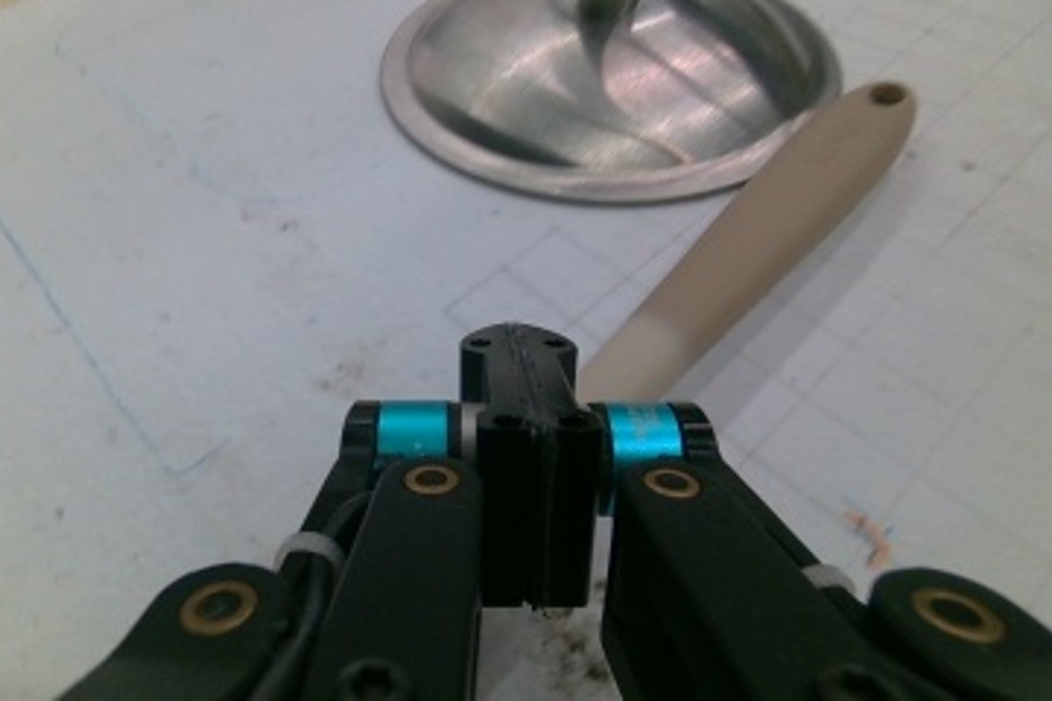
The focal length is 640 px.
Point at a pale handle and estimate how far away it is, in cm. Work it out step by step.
Position in the image: (752, 235)
Opposite edges: (720, 217), (782, 279)
Size in the image = sqrt((782 - 720)^2 + (279 - 217)^2) = 88 px
True size ≈ 2.0 cm
Depth = focal length * true size / size in the image = 640 * 2.0 / 88 = 14.5 cm
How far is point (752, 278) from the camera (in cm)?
14.1
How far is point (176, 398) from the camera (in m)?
0.145
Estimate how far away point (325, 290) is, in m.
0.161
